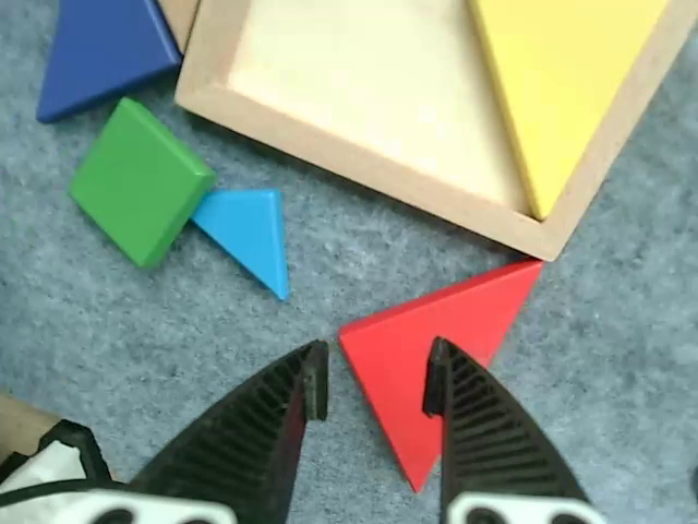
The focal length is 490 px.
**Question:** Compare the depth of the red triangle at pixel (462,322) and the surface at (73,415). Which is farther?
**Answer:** the surface at (73,415)

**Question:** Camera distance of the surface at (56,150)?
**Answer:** about 15.3 centimeters

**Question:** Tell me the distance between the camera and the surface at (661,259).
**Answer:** about 15.4 centimeters

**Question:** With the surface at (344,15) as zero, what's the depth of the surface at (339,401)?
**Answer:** about 3.9 centimeters

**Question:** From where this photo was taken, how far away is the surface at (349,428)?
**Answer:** about 17.9 centimeters

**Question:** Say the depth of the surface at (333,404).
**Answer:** about 17.6 centimeters

